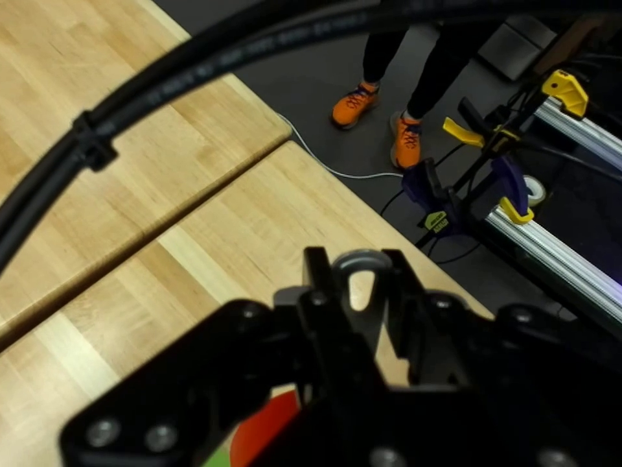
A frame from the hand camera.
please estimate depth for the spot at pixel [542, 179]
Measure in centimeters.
About 72.0 centimetres
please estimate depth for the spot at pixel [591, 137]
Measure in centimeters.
About 74.6 centimetres
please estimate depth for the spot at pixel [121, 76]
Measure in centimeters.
About 51.5 centimetres
